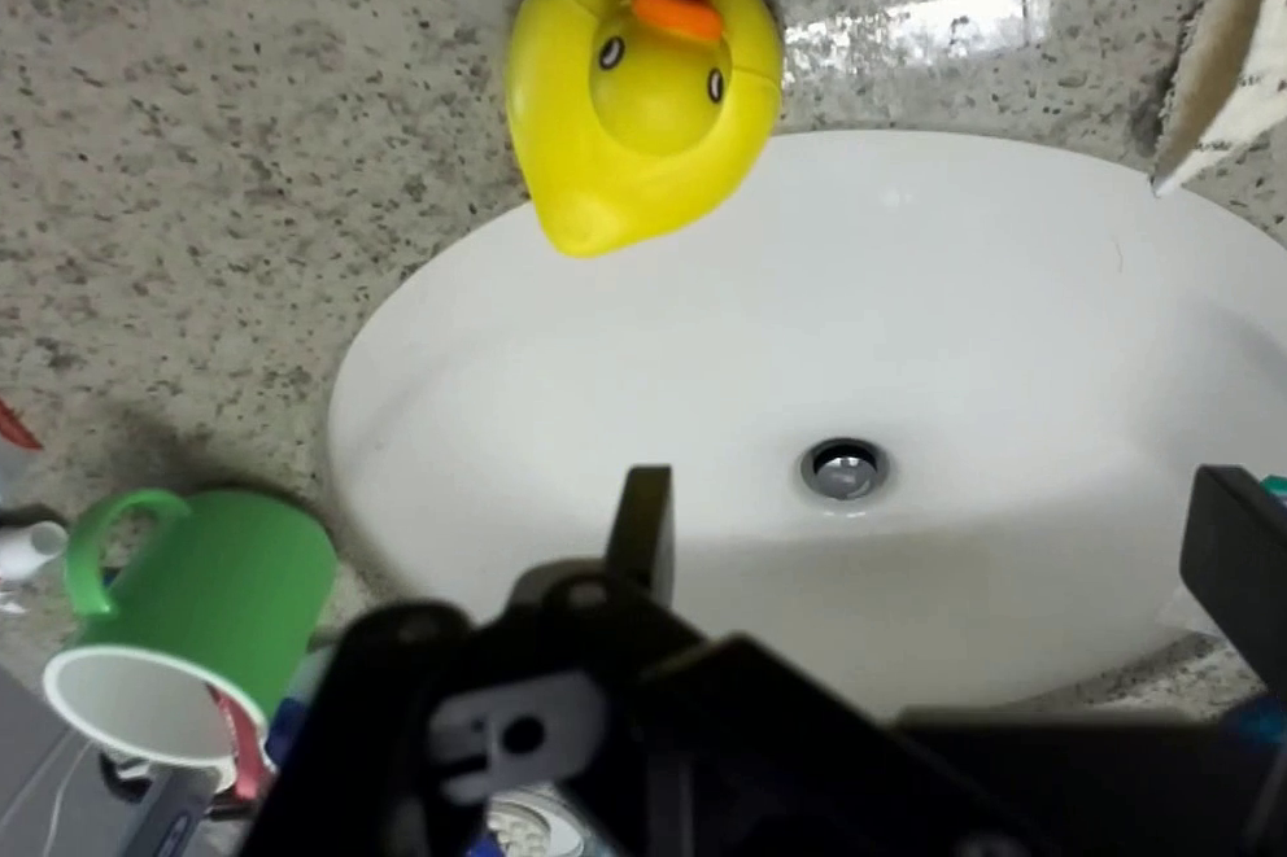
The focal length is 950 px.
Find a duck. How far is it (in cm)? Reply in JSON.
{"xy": [650, 104], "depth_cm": 22.3}
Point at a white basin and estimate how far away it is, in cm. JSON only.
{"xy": [949, 300], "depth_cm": 34.1}
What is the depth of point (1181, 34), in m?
0.262
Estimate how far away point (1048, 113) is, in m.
0.278
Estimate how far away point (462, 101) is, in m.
0.281
